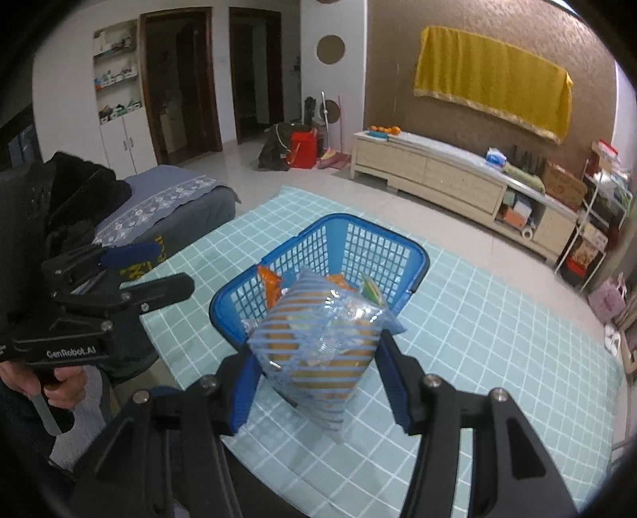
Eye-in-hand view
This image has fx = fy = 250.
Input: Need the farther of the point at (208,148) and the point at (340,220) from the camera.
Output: the point at (208,148)
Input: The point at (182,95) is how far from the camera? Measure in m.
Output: 2.35 metres
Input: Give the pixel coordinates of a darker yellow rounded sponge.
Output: I can't tell, because I don't see any darker yellow rounded sponge.
